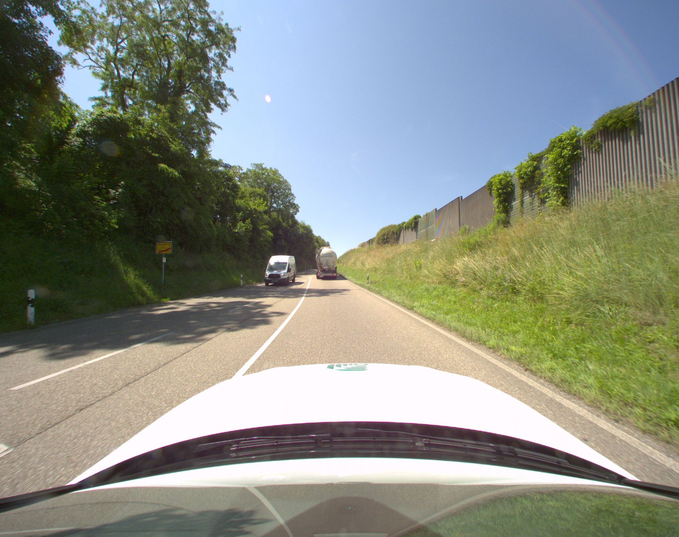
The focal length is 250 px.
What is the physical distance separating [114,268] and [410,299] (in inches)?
542

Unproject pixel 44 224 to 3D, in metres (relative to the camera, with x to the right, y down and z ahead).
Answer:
(-12.27, -1.71, 10.39)

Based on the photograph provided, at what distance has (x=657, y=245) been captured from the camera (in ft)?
16.9

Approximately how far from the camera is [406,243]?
103ft

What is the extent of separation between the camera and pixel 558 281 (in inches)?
245

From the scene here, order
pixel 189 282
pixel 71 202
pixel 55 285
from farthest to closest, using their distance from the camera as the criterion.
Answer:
pixel 189 282, pixel 71 202, pixel 55 285

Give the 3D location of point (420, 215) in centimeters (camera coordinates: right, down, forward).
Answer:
(951, -635, 3167)

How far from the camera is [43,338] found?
6540 mm

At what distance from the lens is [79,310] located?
30.1 ft

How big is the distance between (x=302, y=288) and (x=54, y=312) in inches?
498

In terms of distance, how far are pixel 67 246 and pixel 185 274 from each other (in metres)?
6.54

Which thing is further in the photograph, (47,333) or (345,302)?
(345,302)

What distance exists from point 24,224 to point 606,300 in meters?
19.9

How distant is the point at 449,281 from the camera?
37.9 feet

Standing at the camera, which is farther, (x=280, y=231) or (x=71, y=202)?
(x=280, y=231)

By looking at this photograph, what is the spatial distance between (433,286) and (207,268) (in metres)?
17.2

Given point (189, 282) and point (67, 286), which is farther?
point (189, 282)

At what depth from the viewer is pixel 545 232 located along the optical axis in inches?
348

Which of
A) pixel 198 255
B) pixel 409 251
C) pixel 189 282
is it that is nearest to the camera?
pixel 189 282

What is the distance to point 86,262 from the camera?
1099cm

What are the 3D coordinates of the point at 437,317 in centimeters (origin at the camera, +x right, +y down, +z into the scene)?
(258, 139, 702)

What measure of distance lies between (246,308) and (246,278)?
53.3ft

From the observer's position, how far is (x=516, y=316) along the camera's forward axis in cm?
633
